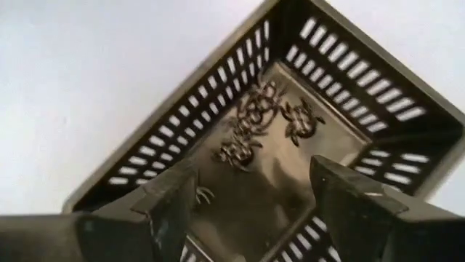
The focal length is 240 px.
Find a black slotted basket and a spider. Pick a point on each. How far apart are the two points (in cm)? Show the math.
Black slotted basket: at (296, 33), depth ~ 13.3 cm
Spider: at (301, 128), depth ~ 15.6 cm
Offset in the image plane ~ 5.4 cm
Depth offset = 15.6 - 13.3 = 2.3 cm
Straight-line distance = sqrt(offset in the image plane**2 + depth offset**2) = sqrt(5.4**2 + 2.3**2) = 5.9 cm
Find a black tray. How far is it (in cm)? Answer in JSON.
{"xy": [386, 126], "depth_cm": 13.5}
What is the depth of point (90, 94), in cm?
16.8
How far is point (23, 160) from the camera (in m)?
0.16
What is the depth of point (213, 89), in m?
0.13
